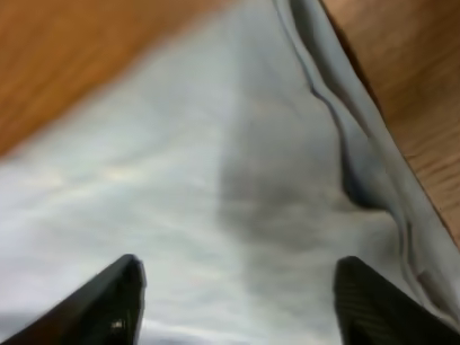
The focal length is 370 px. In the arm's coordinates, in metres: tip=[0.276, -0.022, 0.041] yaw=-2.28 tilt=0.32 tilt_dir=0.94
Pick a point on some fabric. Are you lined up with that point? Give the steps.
Fabric: at (197, 171)
Spot straight below the gripper: (278, 181)
Gap right in the image ≈ -0.033 m
Gap up in the image ≈ -0.003 m
Image right, in the arm's axes = (cos(yaw), sin(yaw)) = (cos(-2.28), sin(-2.28)) = (-0.651, -0.759)
Image up, in the arm's axes = (-sin(yaw), cos(yaw)) = (0.759, -0.651)
Move = gap right · image right + gap up · image up = -0.033 · (-0.651, -0.759) + (-0.003) · (0.759, -0.651) = (0.019, 0.027) m
Goal = tip + move = (0.276, -0.022) + (0.019, 0.027) = (0.295, 0.005) m
Length of the move = √(0.019² + 0.027²) = 0.033 m
Lined up (within 0.02 m)? 0.033 ≥ 0.02, so no
